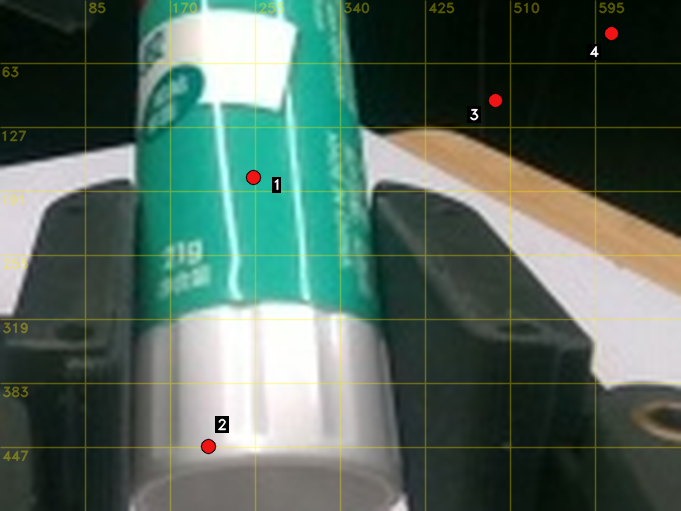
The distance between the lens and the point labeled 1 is 0.3 feet.
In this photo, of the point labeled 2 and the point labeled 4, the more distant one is the point labeled 4.
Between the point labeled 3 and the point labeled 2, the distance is 4.9 feet.
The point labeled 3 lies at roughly 5.1 feet from the camera.
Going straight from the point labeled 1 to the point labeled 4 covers 4.9 feet.
